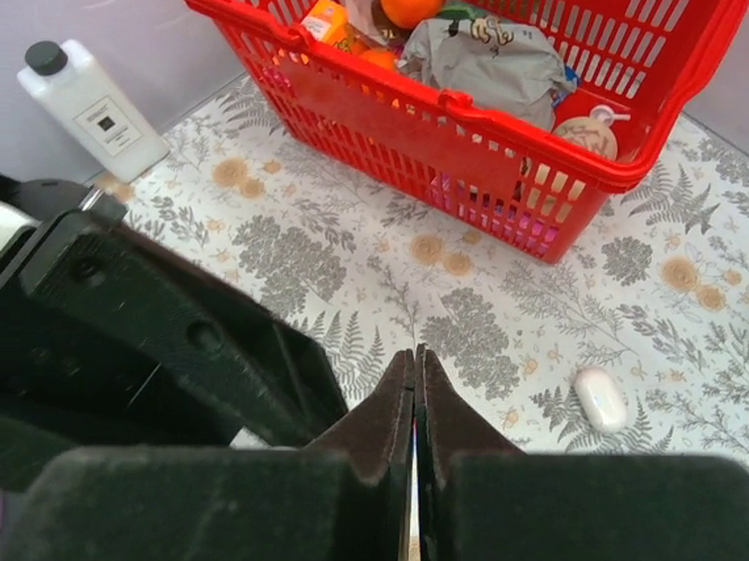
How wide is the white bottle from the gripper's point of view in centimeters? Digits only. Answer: 7.5
